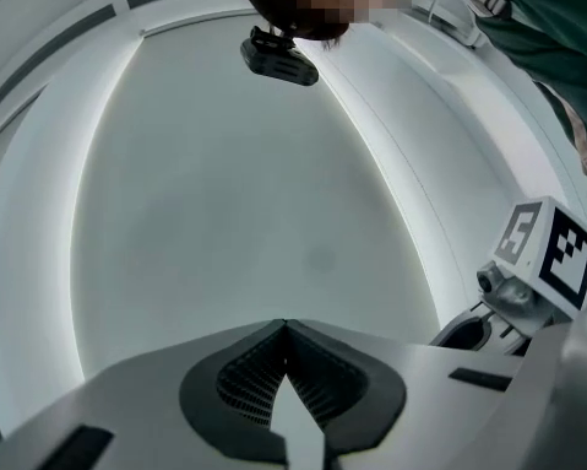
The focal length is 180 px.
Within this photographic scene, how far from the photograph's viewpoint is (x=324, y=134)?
0.392m

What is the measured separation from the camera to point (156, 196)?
317 millimetres

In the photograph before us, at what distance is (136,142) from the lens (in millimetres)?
348

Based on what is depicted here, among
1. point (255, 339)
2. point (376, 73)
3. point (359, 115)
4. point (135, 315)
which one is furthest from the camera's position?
point (359, 115)

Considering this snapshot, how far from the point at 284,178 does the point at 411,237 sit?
0.926ft

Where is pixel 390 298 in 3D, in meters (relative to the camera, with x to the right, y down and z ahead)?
(0.176, 0.115, 0.307)

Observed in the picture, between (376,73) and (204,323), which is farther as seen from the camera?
(376,73)

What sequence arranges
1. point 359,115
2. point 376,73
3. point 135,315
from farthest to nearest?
1. point 359,115
2. point 376,73
3. point 135,315

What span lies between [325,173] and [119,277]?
0.460 metres

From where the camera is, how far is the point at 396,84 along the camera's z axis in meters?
0.281

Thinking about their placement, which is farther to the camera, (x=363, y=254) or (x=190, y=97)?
(x=190, y=97)

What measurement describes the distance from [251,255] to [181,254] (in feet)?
0.417

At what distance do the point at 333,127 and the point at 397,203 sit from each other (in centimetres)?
23.0

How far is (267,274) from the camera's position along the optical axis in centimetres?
29.9

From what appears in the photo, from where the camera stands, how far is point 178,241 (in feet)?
0.982

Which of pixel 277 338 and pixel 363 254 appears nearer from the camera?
pixel 277 338

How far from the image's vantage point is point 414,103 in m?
0.266

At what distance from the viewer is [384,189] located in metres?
0.366

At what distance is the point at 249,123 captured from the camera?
382mm

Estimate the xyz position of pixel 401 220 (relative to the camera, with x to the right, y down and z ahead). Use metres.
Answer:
(0.222, -0.030, 0.354)

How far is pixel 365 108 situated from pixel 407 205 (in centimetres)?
24.1

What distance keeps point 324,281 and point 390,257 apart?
13.8cm

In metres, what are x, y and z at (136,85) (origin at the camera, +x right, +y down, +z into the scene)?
(-0.540, -0.524, 0.406)
